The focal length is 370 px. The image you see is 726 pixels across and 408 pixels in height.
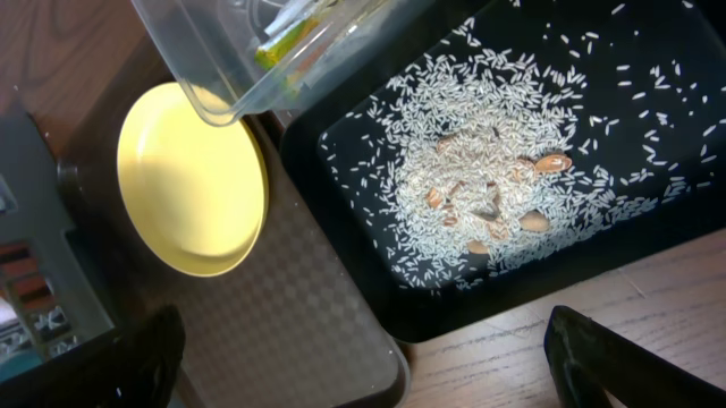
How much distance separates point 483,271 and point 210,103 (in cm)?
22.0

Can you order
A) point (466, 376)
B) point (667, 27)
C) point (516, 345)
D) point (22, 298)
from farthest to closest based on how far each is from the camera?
point (22, 298), point (466, 376), point (516, 345), point (667, 27)

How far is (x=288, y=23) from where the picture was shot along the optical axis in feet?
0.836

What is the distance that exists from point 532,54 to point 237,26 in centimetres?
23.0

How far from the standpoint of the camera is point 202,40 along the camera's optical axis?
24.7cm

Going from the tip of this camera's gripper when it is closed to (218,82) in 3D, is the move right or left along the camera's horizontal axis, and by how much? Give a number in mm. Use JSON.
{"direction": "left", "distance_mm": 91}

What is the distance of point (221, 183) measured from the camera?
0.352 metres

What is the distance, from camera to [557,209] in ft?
0.804

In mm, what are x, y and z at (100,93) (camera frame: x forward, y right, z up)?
(401, -285, 120)

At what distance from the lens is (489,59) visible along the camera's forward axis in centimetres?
24.3

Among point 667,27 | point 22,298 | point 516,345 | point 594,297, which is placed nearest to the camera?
point 667,27

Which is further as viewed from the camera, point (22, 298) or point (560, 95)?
point (22, 298)

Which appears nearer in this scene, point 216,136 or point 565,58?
point 565,58

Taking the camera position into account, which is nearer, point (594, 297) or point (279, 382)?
point (594, 297)

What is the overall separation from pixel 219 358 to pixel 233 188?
20.0cm

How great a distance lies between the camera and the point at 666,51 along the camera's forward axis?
0.207m

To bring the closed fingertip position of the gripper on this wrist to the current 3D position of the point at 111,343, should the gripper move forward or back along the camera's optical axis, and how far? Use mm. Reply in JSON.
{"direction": "back", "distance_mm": 17}

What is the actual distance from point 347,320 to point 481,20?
259mm

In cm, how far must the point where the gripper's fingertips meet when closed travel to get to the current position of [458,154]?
19.4

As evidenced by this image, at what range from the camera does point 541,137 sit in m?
0.240

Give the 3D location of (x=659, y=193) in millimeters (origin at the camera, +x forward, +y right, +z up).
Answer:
(222, 183, 5)

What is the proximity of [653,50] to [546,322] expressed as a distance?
0.188m

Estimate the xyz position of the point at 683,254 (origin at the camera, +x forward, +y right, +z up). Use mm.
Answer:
(227, 202, -33)

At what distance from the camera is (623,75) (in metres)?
0.217

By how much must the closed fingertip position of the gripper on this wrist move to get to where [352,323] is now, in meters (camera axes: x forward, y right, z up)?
(0.234, -0.006, -0.074)

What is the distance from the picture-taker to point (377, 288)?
0.966 feet

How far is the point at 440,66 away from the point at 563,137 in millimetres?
94
